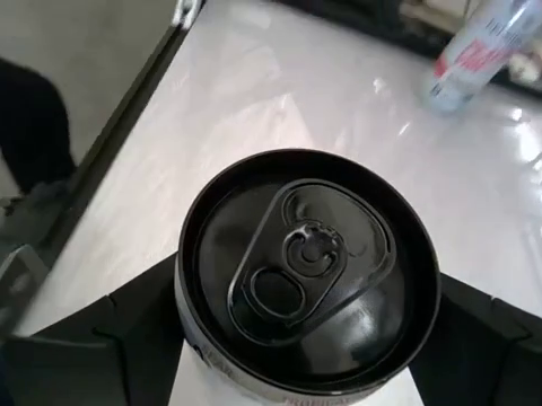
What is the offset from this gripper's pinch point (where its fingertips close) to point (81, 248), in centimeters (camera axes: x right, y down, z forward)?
(-12.8, 1.0, 12.2)

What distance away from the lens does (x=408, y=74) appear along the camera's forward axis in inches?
19.09

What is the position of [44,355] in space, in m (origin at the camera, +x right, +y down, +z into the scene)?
(-0.026, 0.017, 0.040)

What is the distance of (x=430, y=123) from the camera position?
1.430ft

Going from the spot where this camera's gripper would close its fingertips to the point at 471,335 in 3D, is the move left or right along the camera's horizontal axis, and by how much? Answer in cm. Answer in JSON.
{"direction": "right", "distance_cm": 3.2}

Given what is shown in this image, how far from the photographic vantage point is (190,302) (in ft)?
0.244

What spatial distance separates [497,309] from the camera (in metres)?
0.072

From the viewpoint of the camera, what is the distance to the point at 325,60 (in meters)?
0.450

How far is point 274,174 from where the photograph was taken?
0.317 ft

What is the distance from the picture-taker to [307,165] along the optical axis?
3.81 inches

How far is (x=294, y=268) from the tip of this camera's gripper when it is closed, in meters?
0.030

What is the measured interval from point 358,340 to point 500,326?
2.6 centimetres

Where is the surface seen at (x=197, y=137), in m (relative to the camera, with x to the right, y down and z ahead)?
(-0.065, -0.057, 0.317)

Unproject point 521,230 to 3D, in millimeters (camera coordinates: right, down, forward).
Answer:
(247, 27, 372)

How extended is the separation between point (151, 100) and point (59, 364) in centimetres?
31.5

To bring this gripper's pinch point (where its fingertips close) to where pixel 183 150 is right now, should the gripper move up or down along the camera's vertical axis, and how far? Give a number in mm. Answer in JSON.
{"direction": "up", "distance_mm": 63}

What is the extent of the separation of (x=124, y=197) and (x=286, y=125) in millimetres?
173

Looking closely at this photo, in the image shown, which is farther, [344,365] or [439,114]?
[439,114]

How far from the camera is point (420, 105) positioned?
450 mm

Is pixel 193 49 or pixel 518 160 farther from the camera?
pixel 518 160

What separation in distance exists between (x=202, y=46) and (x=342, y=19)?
210 mm

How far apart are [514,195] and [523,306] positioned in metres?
0.135

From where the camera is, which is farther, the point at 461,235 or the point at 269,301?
the point at 461,235

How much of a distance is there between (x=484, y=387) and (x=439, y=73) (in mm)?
409

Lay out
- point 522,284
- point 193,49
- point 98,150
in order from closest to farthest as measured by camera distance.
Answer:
point 98,150
point 522,284
point 193,49

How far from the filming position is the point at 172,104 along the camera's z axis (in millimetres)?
331

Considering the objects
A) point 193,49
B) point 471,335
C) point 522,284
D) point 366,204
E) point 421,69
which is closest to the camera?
point 471,335
